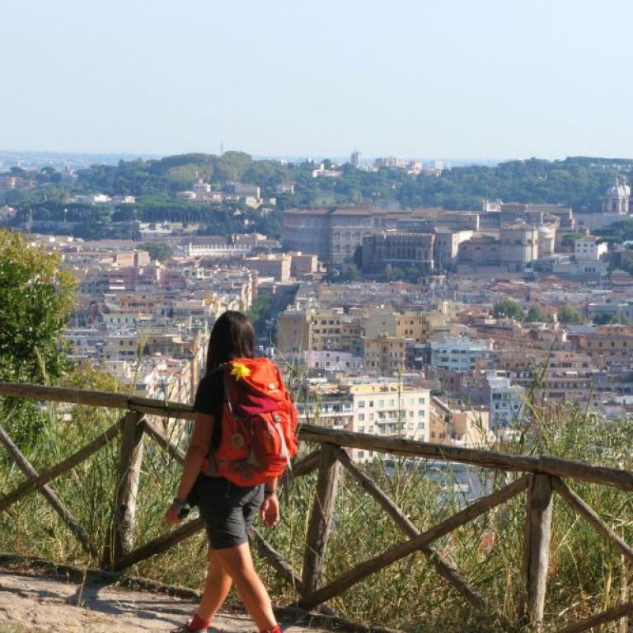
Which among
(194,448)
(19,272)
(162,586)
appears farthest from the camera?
(19,272)

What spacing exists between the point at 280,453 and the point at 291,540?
986mm

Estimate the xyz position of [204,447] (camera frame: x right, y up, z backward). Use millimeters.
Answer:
(-174, -203, -5000)

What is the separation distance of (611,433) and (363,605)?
838 millimetres

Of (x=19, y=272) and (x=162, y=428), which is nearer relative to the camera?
(x=162, y=428)

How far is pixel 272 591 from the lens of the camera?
5.87 meters

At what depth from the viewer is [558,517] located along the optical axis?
5527 mm

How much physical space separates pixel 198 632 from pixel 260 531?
27.6 inches

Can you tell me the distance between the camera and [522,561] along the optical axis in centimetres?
529

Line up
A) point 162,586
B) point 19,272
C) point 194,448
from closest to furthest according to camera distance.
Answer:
point 194,448 → point 162,586 → point 19,272

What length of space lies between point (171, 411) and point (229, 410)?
35.8 inches

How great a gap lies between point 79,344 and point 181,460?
62152 mm

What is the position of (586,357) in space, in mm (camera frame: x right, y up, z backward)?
(6258, -946, -74562)

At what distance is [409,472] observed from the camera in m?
6.00

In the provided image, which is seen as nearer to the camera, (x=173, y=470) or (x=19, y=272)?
(x=173, y=470)

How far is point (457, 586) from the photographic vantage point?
212 inches

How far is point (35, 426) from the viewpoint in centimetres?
862

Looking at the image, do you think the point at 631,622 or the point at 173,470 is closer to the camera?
the point at 631,622

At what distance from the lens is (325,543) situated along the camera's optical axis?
19.0ft

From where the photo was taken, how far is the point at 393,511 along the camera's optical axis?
5.47 metres

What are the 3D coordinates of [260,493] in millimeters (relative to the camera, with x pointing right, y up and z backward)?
(-88, -280, -5094)

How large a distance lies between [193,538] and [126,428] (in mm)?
283

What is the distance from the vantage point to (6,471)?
6871mm
